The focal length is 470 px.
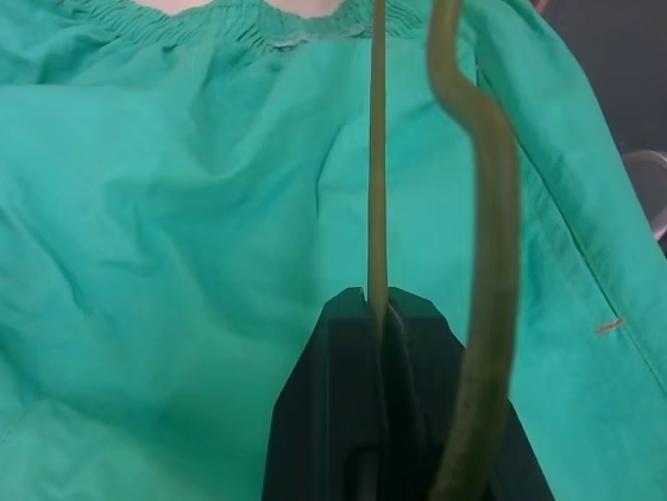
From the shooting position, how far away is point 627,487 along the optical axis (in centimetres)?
14.2

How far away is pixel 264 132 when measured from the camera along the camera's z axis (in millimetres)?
182

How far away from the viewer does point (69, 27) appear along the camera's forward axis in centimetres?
22.0

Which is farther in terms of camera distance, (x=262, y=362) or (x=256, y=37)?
(x=256, y=37)

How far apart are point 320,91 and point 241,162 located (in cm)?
4.3

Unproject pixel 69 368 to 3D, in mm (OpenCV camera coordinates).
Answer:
(-88, 39, 154)

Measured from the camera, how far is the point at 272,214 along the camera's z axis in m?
0.180

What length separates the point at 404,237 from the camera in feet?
0.577

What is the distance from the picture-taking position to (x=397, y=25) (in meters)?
0.219

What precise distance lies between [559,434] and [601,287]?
0.053 m

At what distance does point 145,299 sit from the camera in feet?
0.559

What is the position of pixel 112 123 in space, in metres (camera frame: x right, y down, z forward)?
(-0.085, -0.049, 0.181)

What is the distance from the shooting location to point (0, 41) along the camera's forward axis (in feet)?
0.685

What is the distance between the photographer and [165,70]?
0.666 feet

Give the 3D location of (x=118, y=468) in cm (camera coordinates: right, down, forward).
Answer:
(-6.7, 6.7, 14.2)

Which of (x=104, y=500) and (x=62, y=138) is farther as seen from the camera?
(x=62, y=138)

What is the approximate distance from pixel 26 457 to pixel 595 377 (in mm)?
180

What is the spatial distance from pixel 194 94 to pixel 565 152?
149mm

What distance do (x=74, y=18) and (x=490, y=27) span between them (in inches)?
7.76

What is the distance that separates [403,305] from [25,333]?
0.468 ft

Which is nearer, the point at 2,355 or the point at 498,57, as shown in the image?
the point at 2,355
